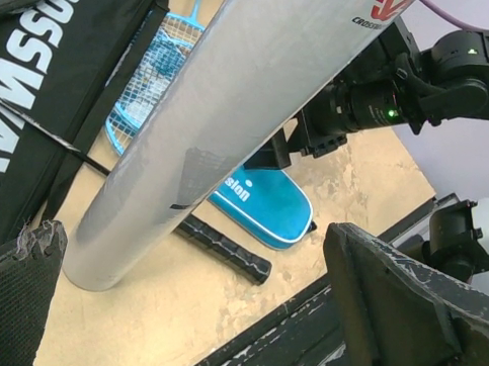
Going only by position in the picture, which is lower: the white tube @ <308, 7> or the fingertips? the fingertips
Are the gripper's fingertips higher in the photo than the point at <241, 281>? yes
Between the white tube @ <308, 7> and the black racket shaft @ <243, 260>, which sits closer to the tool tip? closer: the white tube
